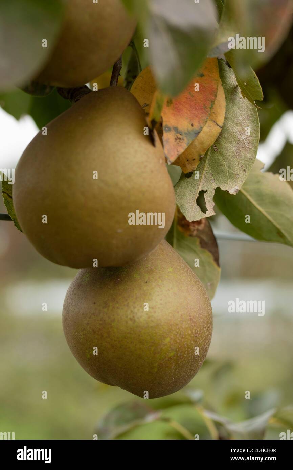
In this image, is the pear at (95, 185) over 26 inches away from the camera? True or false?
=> false
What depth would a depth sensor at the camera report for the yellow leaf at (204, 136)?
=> 14.5 inches
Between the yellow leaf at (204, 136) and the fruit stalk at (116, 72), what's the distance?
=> 2.2 inches
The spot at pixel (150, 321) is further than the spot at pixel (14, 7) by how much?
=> 3.9 inches
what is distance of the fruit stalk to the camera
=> 13.8 inches
